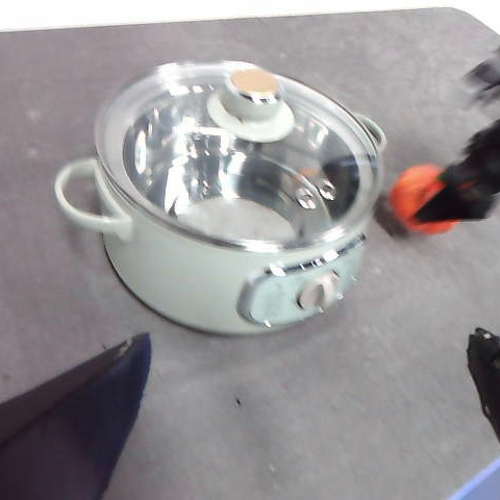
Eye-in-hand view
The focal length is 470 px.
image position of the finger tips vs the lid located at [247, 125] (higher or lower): lower
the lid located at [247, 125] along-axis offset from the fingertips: 27cm
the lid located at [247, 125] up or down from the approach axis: up
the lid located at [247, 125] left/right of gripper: left
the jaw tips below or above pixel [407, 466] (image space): above
